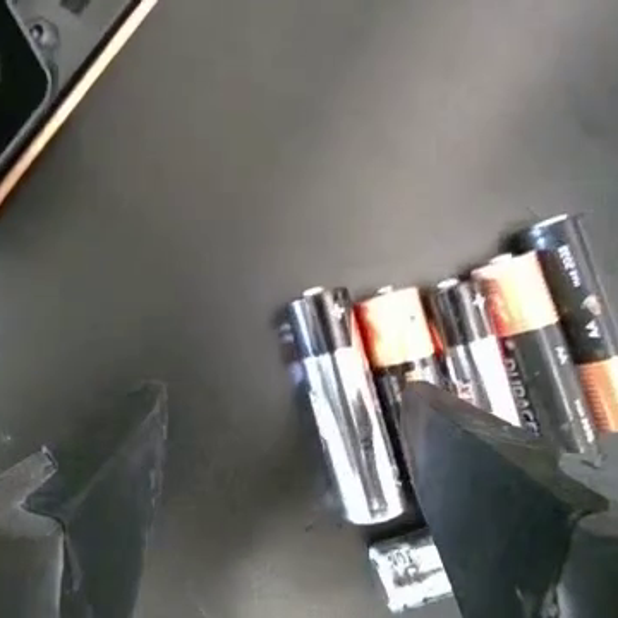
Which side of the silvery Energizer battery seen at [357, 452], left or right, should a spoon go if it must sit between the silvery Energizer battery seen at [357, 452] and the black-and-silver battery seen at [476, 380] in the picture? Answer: right
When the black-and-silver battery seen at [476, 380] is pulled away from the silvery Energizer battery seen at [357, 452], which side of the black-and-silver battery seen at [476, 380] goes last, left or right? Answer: left
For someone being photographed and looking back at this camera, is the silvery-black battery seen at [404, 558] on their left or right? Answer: left
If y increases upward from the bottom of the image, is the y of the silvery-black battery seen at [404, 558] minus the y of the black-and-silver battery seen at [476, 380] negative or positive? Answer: negative
